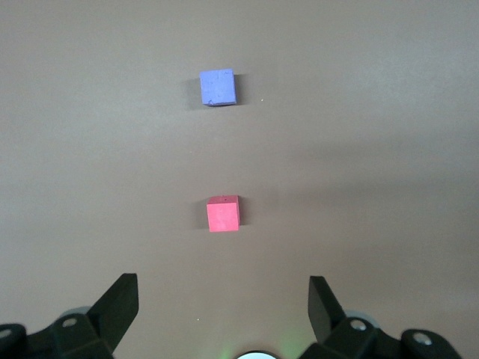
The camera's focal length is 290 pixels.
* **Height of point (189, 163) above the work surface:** 0 centimeters.
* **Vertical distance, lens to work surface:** 62 centimeters.
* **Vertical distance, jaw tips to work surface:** 47 centimeters.
